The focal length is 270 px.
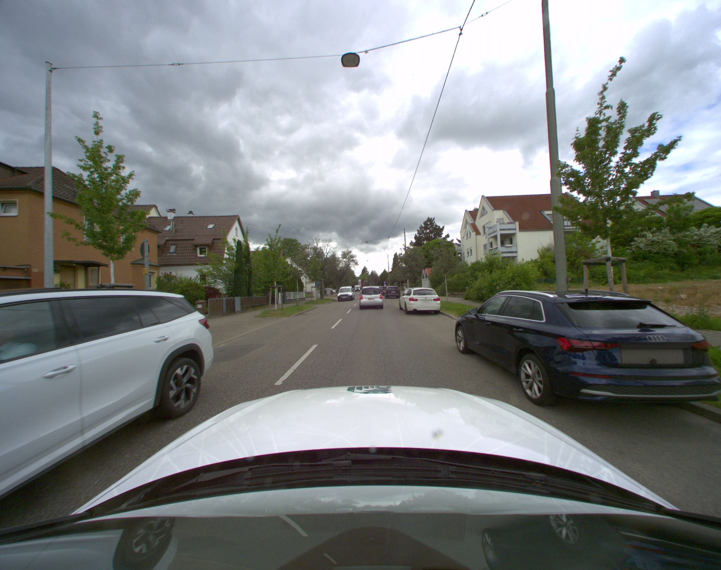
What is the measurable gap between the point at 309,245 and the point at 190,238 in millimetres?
12681

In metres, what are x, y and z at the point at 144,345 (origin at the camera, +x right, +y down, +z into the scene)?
(-2.41, 0.67, 2.94)

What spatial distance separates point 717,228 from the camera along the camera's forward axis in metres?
25.3

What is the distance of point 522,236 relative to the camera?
1249 inches

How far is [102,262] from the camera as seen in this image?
17594mm

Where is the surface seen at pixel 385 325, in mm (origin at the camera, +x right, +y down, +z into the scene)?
(780, 1623, 10619)

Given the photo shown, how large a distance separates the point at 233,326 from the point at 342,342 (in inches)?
286

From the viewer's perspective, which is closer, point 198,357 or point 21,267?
point 198,357

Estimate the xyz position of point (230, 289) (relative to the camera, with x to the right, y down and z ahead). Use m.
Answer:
(-9.91, 0.48, 19.75)

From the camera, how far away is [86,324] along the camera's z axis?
2645mm

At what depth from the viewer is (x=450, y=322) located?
1116 cm

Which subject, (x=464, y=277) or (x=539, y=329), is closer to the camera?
(x=539, y=329)

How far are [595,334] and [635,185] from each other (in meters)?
3.84

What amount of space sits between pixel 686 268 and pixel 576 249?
9.80 metres

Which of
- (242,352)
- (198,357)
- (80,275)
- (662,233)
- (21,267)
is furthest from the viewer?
(662,233)

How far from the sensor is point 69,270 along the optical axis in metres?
15.7

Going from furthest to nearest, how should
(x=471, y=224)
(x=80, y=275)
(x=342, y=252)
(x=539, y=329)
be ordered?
(x=342, y=252)
(x=471, y=224)
(x=80, y=275)
(x=539, y=329)

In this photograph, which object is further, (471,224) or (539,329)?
(471,224)

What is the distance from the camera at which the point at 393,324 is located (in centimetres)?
1102

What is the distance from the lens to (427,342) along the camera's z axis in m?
7.24

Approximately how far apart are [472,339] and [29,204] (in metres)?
21.4

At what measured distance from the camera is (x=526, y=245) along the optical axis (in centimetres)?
3174

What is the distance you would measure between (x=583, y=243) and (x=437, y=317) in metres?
23.2
